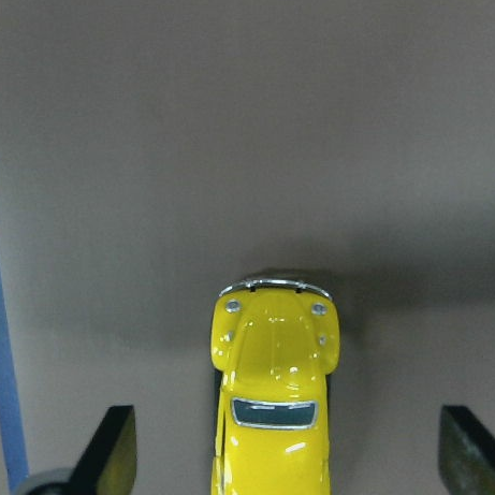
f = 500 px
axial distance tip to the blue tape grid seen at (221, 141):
4.2cm
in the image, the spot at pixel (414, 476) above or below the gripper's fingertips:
below
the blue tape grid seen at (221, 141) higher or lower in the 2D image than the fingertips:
higher
